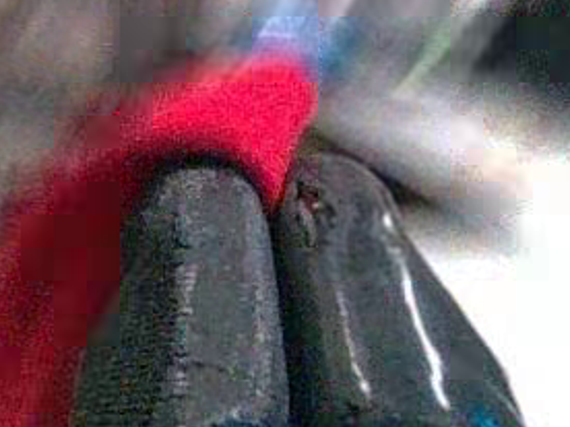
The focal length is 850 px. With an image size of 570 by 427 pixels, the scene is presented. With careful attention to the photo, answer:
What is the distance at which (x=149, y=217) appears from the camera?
0.249 feet

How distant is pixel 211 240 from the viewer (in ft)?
0.234

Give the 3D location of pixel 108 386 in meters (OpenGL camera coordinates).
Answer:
(-0.013, -0.012, -0.062)

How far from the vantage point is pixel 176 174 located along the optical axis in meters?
0.083

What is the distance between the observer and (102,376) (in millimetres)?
63

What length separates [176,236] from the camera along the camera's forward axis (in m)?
0.071

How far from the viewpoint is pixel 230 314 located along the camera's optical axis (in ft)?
0.213

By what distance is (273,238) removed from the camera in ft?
0.265

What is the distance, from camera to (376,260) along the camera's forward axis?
71mm

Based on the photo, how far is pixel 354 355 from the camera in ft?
0.210
